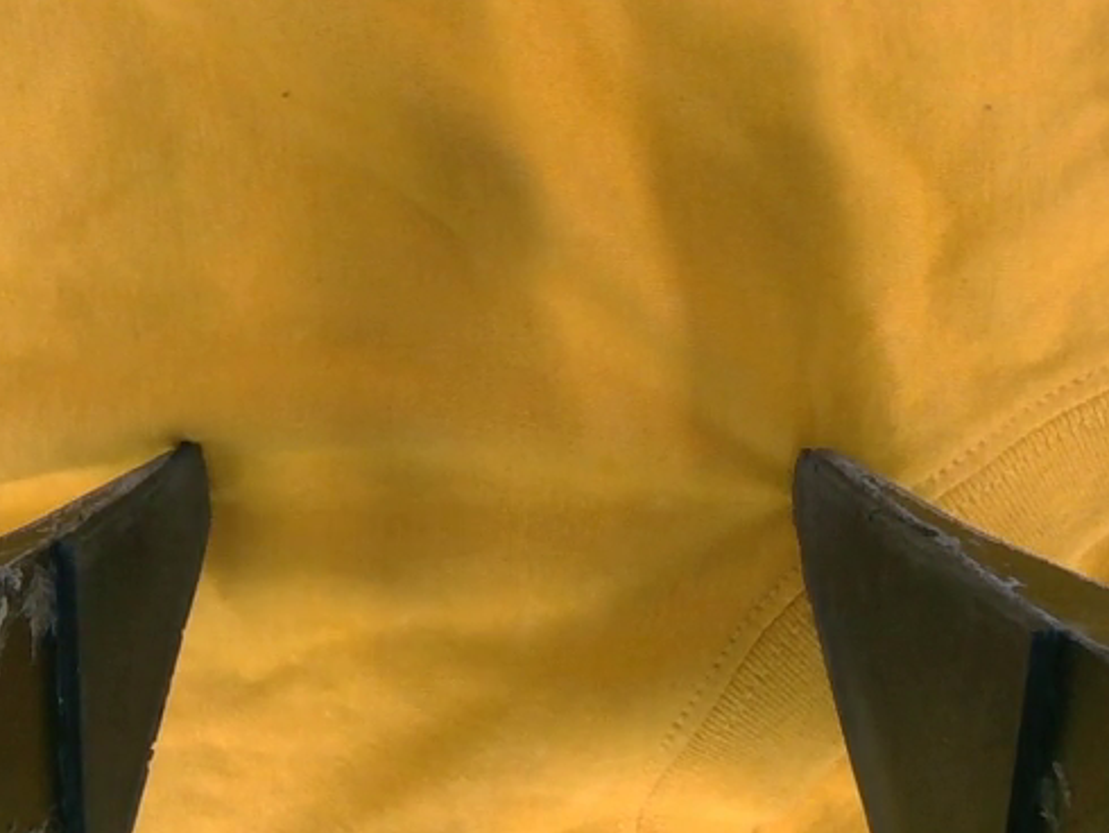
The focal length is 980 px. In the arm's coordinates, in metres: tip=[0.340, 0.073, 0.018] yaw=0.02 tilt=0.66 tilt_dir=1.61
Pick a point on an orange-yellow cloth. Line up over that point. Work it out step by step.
Orange-yellow cloth: at (508, 148)
Going straight down, the gripper lands at: (500, 469)
Gap right in the image ≈ 0.001 m
Gap up in the image ≈ 0.048 m
Image right, in the arm's axes = (cos(yaw), sin(yaw)) = (cos(0.02), sin(0.02)) = (1.000, 0.020)
Image up, in the arm's axes = (-sin(yaw), cos(yaw)) = (-0.020, 1.000)
Move = gap right × image right + gap up × image up = 0.001 × (1.000, 0.020) + 0.048 × (-0.020, 1.000) = (0.000, 0.048) m
Target = tip + move = (0.340, 0.073) + (0.000, 0.048) = (0.340, 0.121) m
Distance to move = √(0.000² + 0.048²) = 0.048 m
Lined up to begin with (within 0.02 m)? 0.048 ≥ 0.02, so no
